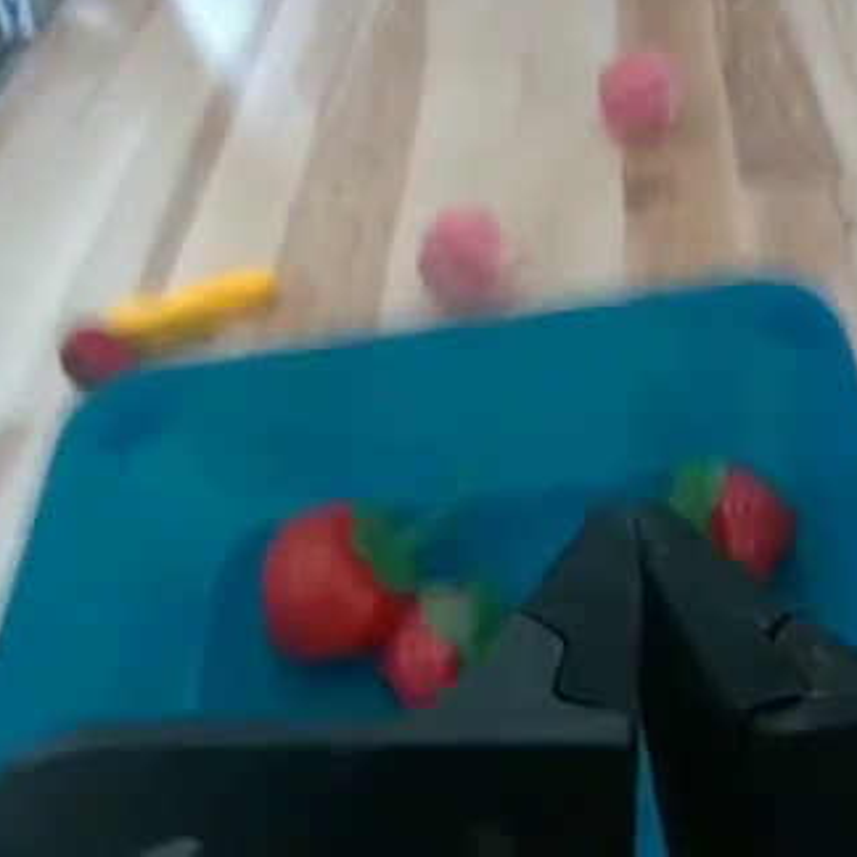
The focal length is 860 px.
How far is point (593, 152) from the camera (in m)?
0.341
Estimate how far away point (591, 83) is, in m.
0.368
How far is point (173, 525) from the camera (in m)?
0.232
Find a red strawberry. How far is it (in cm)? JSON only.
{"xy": [728, 501], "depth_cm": 21.4}
